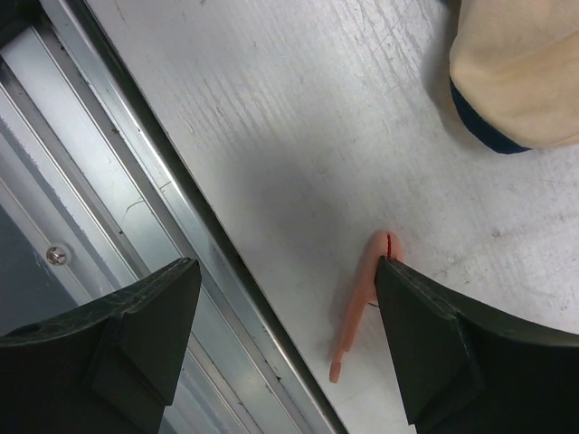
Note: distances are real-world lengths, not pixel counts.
Quick check: how far is the spot at (248,49) from the spot at (566,244)? Round it. Reply in plain English.
Looks like 6 inches.
how far away is the spot at (538,212) from the camera in this shot
Round it. Reply in plain English.
About 6 inches.
Does the spot at (287,339) appear closer to the camera than the spot at (218,87) in this picture? (yes/no)
No.
Which one is deeper in the image, the spot at (226,334) or the spot at (248,49)? Reply in plain English.
The spot at (226,334) is further away.
please estimate depth for the spot at (566,244)
Round it. Reply in plain English.
It's 6 inches away.
Tell me the distance from the camera to the spot at (195,70). Round it. Reply in plain English.
Depth: 6 inches.
